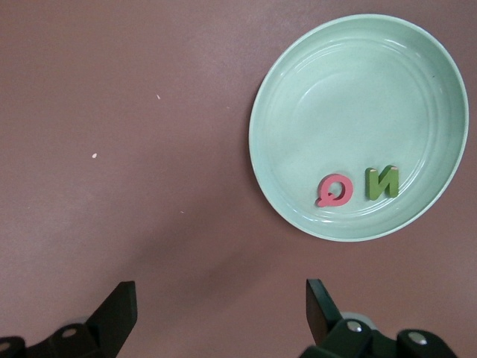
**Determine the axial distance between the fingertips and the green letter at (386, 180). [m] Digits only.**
0.120

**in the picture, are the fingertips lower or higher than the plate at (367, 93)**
Lower

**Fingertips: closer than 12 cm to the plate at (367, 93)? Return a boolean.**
False

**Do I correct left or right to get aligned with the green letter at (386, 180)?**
right

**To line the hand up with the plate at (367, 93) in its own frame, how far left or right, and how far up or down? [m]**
0.130 right, 0.127 up

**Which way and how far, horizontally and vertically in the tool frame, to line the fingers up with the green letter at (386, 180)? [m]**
0.154 right, 0.045 up

